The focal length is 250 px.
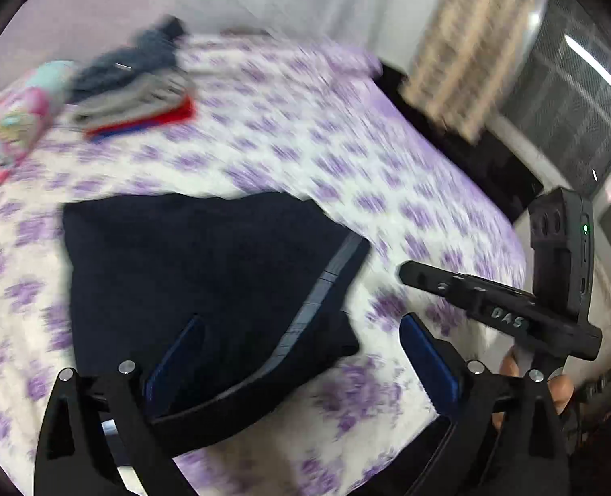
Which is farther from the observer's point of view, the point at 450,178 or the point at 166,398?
the point at 450,178

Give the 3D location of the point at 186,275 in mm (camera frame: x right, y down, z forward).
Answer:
(-101, 23, 192)

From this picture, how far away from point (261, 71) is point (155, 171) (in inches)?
18.68

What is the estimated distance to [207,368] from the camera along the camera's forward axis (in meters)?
0.151

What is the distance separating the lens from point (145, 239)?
198mm

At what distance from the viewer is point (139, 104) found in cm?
29.7

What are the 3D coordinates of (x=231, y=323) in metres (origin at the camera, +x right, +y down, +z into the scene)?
(-0.057, 0.058, 0.179)

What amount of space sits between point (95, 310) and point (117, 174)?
227 millimetres

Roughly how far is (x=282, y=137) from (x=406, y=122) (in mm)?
518

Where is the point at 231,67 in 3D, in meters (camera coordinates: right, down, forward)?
(-0.192, -0.479, 0.504)

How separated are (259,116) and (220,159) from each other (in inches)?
7.47

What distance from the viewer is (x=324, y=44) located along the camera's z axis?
0.648 meters

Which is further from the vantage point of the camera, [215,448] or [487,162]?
[487,162]

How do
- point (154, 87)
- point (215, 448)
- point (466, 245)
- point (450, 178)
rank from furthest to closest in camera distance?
point (450, 178) > point (466, 245) > point (154, 87) > point (215, 448)

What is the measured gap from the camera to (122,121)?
0.290 metres

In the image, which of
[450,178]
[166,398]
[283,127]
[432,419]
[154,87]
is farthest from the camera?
[450,178]

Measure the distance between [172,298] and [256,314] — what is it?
0.068 meters

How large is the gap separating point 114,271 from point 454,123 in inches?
34.34

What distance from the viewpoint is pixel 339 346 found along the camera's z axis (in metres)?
0.205

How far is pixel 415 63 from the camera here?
52.6 centimetres

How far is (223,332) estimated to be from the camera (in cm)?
17.3

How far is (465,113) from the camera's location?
556mm
